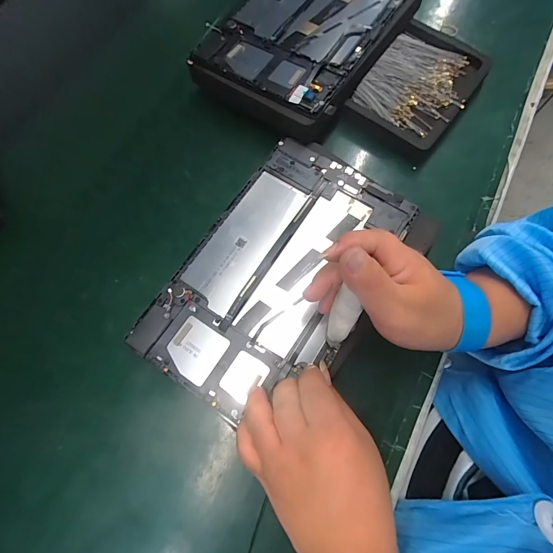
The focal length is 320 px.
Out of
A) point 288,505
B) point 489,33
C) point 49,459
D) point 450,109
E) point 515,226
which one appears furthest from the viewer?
point 489,33

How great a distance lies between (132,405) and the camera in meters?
0.275

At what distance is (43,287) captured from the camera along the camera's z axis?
0.311m

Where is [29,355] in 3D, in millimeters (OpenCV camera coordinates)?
(-217, 69, 285)

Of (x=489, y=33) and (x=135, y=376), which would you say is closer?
(x=135, y=376)

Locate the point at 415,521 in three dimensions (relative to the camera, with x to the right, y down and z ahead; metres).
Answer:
(0.096, 0.170, 0.224)

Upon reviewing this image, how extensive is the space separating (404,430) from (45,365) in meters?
0.309

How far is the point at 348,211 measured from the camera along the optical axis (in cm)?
29.8

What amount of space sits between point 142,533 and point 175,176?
315 mm

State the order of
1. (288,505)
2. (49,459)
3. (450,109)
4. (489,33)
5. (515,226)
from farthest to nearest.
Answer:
(489,33) > (450,109) > (49,459) > (515,226) > (288,505)

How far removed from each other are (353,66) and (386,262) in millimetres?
233

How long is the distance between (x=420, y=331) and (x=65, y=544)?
0.303 m

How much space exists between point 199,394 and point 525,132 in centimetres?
42.9

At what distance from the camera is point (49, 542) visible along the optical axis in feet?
0.802

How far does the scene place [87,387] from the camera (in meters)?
0.278

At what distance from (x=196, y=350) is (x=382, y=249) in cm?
16.3

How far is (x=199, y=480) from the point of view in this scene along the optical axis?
255mm

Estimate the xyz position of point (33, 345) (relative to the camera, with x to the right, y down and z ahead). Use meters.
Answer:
(-0.216, 0.062, 0.289)

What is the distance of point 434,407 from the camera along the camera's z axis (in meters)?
0.272

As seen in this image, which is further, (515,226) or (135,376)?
(135,376)

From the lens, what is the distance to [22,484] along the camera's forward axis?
0.846 feet

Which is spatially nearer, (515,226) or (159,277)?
(515,226)

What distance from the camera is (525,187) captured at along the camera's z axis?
1.137 meters
